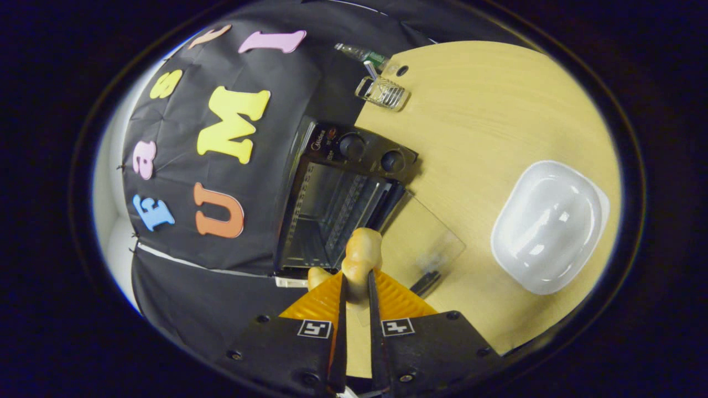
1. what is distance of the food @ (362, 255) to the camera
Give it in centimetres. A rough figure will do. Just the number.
14
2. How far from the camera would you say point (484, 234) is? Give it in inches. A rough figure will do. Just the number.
7
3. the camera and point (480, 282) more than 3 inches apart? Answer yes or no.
yes
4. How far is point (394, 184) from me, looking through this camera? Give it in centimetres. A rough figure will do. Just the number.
31
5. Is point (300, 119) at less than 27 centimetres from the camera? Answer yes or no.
no
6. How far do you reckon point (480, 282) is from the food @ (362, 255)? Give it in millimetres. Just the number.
168
